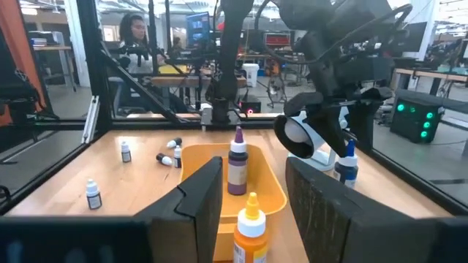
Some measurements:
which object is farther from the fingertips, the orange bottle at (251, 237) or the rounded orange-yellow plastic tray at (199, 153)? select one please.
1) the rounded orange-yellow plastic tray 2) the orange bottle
1
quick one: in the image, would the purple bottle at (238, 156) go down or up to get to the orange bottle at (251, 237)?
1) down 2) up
1
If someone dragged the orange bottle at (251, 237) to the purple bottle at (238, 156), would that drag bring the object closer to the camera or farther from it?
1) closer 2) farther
2
